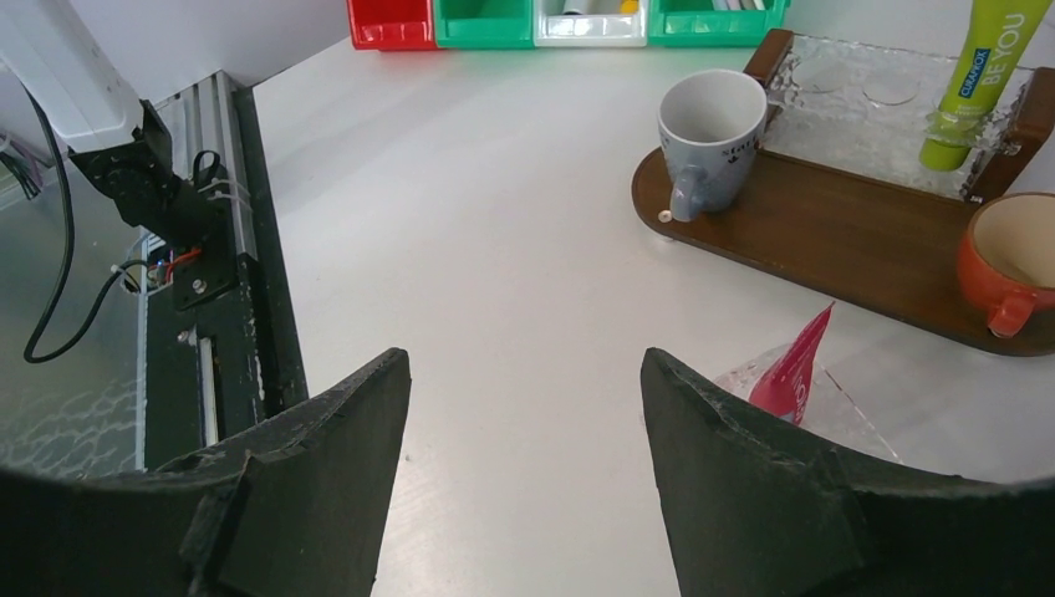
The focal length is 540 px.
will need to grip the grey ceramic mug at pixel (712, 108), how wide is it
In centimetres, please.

Around 6 centimetres

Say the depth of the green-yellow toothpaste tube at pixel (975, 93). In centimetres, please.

Around 34 centimetres

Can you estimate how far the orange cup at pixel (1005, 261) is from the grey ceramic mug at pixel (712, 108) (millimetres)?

Around 196 millimetres

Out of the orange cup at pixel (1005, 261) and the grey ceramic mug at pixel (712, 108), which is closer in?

The orange cup

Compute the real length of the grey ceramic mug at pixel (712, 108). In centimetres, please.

Around 10 centimetres

